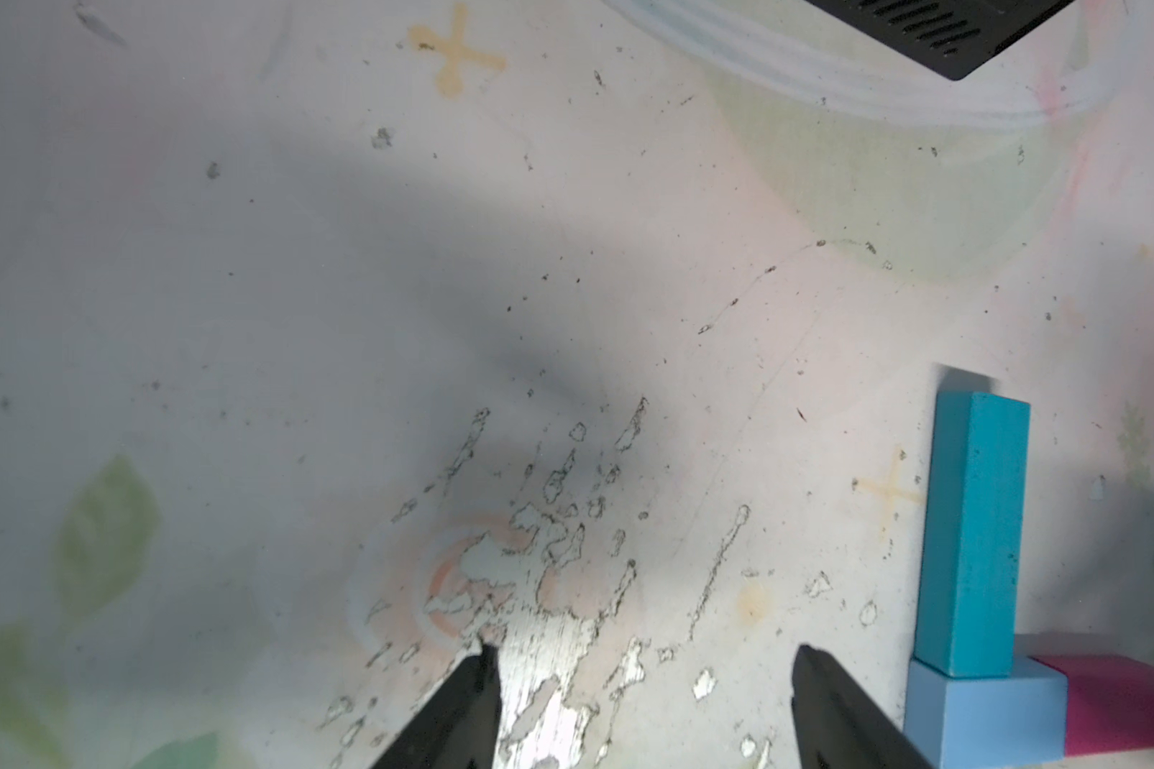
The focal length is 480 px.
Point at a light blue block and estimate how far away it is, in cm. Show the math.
Pixel: (970, 569)
Endpoints: (925, 532), (1020, 538)
Apparent size = sqrt((1020 - 925)^2 + (538 - 532)^2) = 95 px
Physical size: about 3.2 cm
Depth = focal length * physical size / apparent size = 480 * 3.2 / 95 = 16.2 cm
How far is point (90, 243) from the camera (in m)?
0.105
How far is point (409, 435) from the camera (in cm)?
12.3
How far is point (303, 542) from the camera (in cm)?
11.5
